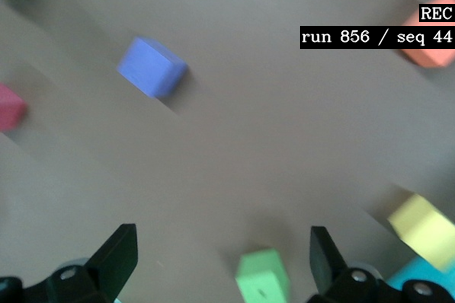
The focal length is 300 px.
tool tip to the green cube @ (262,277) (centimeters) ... 32.4
